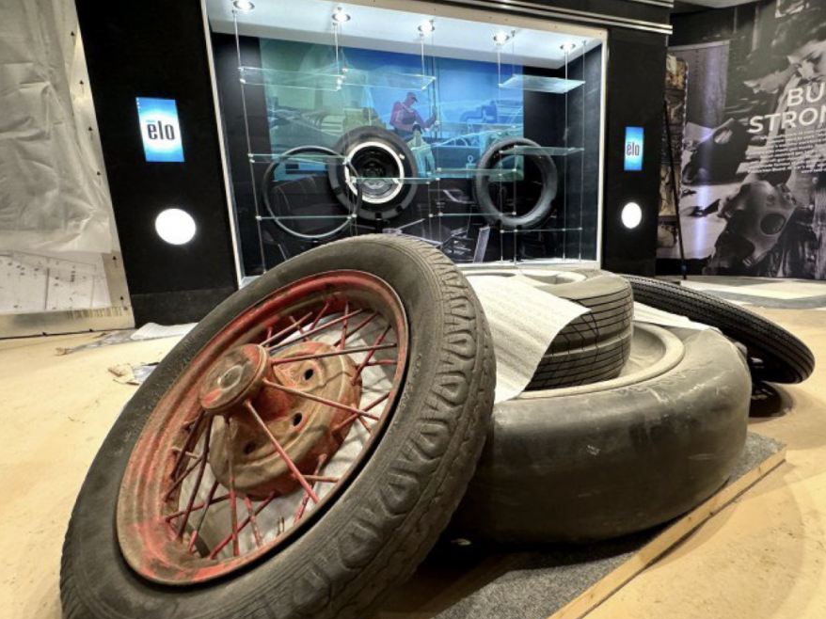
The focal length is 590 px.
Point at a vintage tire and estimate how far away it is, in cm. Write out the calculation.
Position in the image: (612, 446)
Endpoints: (451, 530), (748, 376)
Size in pixels = √((748 - 451)² + (530 - 376)²) = 335 px
Real size ≈ 66.9 cm
Distance = focal length × real size / size in pixels = 590 × 66.9 / 335 = 117.8 cm
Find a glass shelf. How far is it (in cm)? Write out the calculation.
Position in the image: (335, 78)
Endpoints: (238, 76), (435, 80)
Size in pixels = √((435 - 238)² + (80 - 76)²) = 197 px
Real size ≈ 141.3 cm
Distance = focal length × real size / size in pixels = 590 × 141.3 / 197 = 423.2 cm
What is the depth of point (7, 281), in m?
3.40
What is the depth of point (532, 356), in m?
1.36
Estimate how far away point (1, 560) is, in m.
1.31
